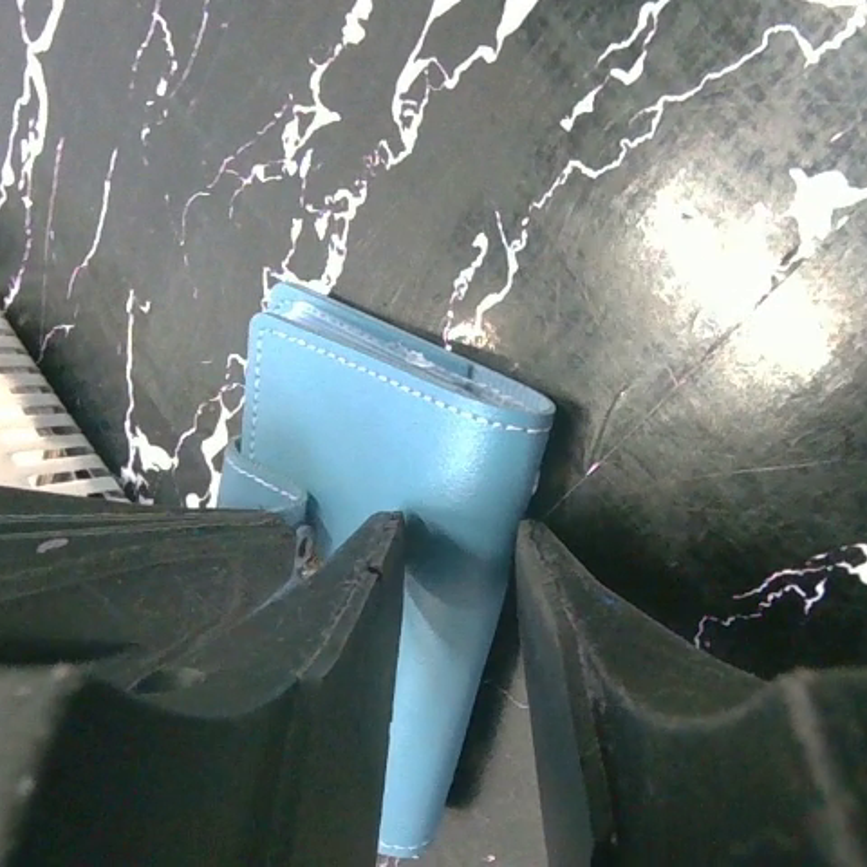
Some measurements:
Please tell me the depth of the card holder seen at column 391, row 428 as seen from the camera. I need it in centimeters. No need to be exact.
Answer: About 15 cm.
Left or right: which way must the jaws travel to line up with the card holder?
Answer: Left, that's it.
